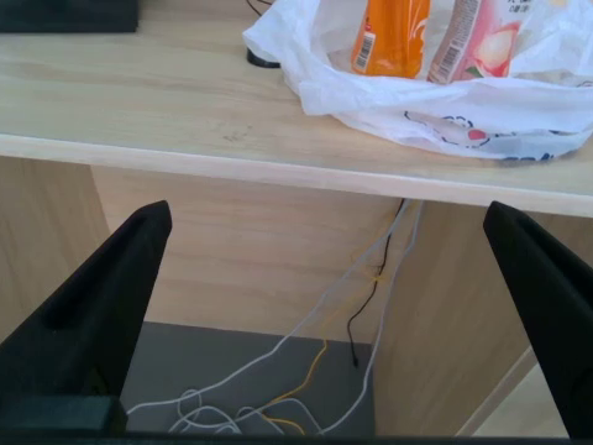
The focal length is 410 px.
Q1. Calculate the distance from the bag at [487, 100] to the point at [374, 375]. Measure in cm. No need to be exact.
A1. 96 centimetres

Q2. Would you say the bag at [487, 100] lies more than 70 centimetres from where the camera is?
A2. no

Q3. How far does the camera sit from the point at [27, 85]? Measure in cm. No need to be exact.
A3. 35 centimetres, roughly.

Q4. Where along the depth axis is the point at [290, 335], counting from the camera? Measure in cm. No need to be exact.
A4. 120 centimetres.

